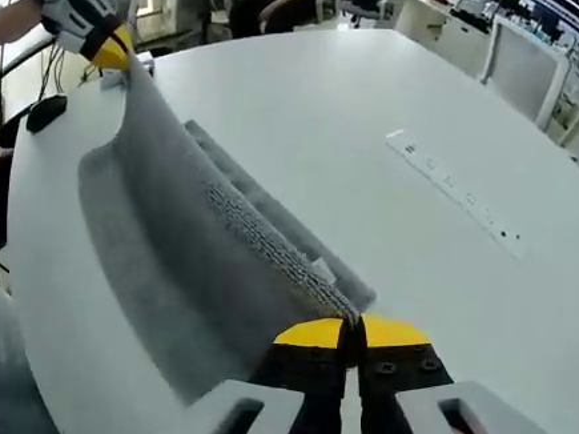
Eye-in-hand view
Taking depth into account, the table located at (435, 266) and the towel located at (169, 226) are 27 cm apart.
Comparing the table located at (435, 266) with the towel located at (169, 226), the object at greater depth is the table.
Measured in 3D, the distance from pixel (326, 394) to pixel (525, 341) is 33 cm.
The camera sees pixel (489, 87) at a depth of 92 cm.
